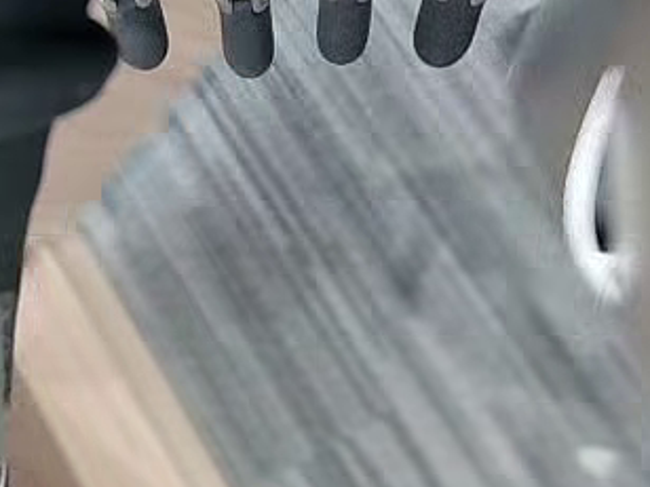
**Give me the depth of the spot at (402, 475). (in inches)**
26.6

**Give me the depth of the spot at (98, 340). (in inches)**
26.1

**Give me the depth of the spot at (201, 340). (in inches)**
27.8

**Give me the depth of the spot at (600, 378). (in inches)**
24.7

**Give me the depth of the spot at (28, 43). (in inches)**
2.2

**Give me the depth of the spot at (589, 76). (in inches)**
9.4

